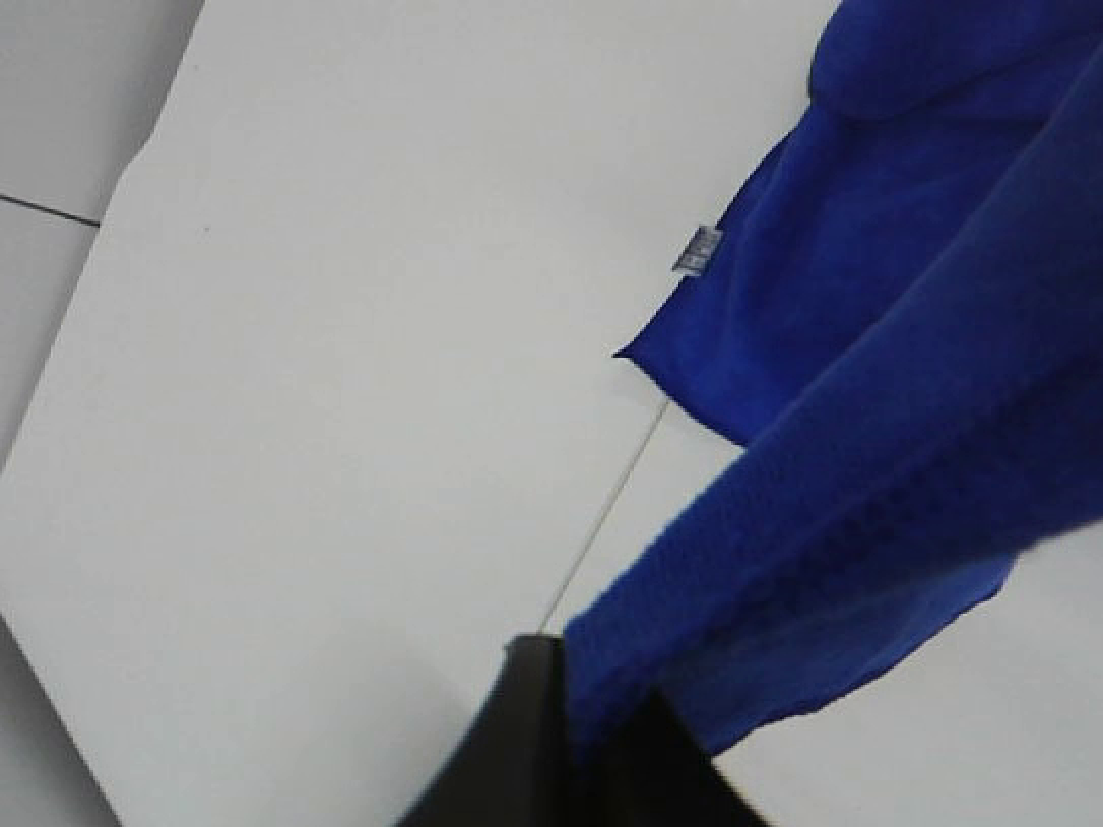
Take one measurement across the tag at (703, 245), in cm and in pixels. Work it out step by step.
Real size ≈ 2.8 cm
Opposite edges: (684, 275), (714, 228)
Size in pixels = √((714 - 684)² + (275 - 228)²) = 56 px
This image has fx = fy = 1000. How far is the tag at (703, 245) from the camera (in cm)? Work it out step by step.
Distance from the camera = focal length × real size / size in pixels = 1000 × 2.8 / 56 = 50.0 cm
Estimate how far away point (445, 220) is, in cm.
63.6
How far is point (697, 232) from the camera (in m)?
0.53
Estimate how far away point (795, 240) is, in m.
0.49
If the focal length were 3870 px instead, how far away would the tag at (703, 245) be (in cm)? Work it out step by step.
Distance from the camera = focal length × real size / size in pixels = 3870 × 2.8 / 56 = 193.5 cm
